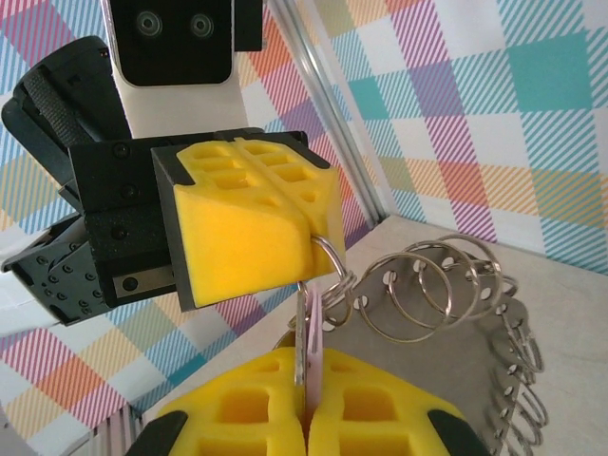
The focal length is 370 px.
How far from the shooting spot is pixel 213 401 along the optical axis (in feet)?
0.221

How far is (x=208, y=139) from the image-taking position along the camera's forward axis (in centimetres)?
14.8

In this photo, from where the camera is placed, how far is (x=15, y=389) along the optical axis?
2.254 feet

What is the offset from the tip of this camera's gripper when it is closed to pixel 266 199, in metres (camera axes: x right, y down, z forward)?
(-0.010, -0.043, 0.002)

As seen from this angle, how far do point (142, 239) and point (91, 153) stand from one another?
36mm

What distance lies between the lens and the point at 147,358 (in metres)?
0.790

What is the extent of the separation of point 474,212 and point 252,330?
19.92 inches

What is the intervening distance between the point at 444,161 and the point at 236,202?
65.6cm

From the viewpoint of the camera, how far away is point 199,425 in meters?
0.060

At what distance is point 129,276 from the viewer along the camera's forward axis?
0.494 feet

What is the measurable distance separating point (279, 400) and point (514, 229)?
67.6 centimetres

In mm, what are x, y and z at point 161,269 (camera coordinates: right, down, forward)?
(-58, 17, 155)

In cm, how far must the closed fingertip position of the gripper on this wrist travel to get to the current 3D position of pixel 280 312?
73.2

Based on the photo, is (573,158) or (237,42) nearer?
(237,42)

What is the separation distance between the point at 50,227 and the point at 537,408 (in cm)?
52.6

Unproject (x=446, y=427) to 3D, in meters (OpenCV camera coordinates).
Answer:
(0.023, 0.031, 0.058)

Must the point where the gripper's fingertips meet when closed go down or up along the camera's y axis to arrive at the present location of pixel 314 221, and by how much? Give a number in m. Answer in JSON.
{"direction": "up", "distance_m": 0.037}

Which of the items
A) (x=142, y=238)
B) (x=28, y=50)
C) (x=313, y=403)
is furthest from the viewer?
(x=28, y=50)

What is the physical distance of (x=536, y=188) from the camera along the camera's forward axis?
21.67 inches

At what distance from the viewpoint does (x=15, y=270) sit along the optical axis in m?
0.227

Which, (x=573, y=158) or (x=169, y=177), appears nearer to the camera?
(x=169, y=177)

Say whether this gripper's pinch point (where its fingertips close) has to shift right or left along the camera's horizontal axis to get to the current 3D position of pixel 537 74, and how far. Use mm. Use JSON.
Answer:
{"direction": "right", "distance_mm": 290}

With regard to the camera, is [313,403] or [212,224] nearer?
[313,403]

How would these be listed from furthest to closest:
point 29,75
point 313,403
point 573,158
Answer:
point 573,158, point 29,75, point 313,403

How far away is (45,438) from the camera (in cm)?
73.1

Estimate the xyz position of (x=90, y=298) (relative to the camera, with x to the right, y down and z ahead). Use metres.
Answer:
(-0.133, 0.044, 0.235)

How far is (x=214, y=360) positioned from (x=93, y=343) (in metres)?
0.238
